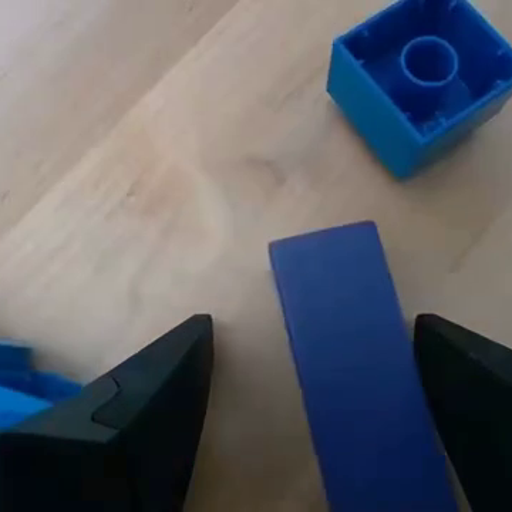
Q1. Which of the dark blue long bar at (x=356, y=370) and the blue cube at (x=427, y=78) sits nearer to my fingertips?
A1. the dark blue long bar

